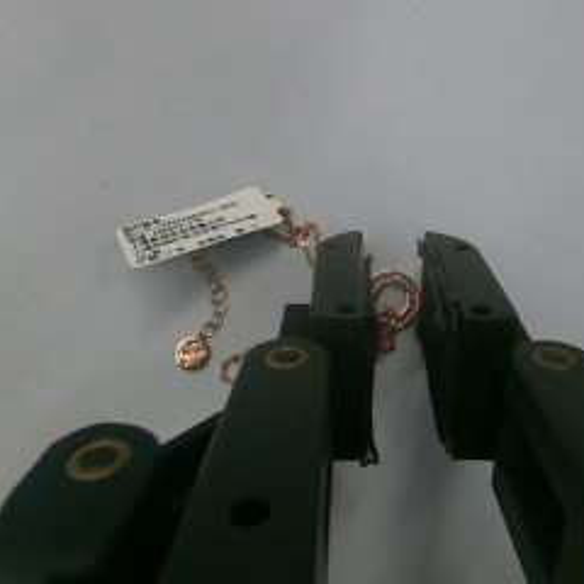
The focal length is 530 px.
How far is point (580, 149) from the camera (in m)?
0.119
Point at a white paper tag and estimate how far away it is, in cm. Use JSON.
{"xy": [154, 239], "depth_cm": 10.7}
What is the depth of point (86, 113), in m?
0.116
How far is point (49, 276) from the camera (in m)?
0.110
